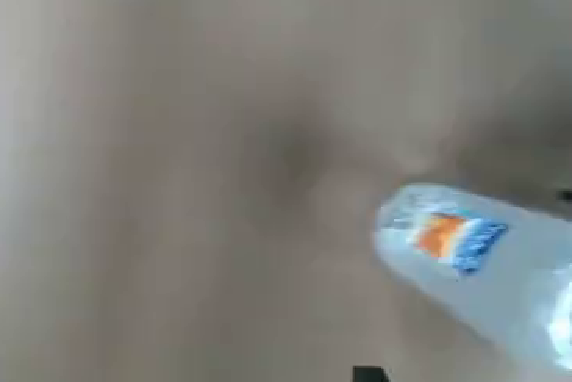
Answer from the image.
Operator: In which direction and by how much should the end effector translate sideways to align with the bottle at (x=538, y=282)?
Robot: 19.0 centimetres to the right
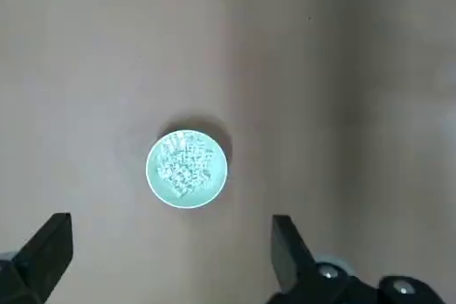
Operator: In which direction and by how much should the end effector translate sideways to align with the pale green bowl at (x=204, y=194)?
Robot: 2.4 centimetres to the right
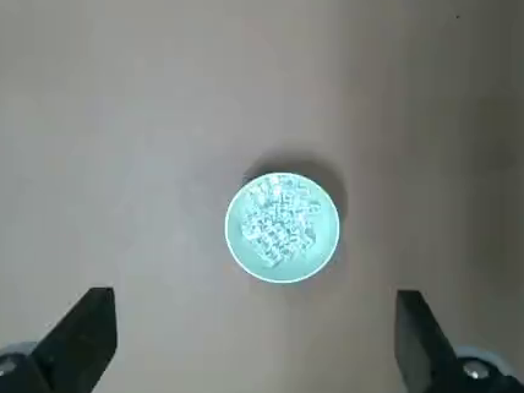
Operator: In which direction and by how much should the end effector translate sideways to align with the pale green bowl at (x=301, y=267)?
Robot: 2.3 centimetres to the right
